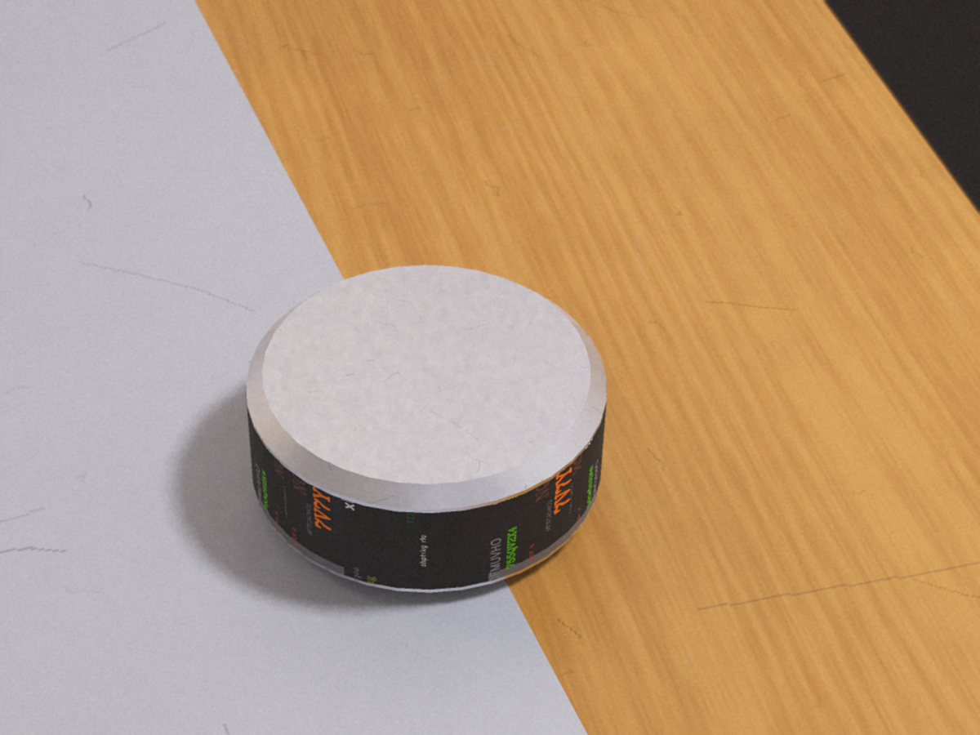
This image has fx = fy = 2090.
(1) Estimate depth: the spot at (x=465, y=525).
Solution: About 46.5 centimeters
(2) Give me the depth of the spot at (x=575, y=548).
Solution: About 49.5 centimeters
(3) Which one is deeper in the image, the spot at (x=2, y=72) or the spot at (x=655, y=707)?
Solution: The spot at (x=2, y=72)
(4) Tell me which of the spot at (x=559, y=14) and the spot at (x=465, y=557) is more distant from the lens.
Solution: The spot at (x=559, y=14)
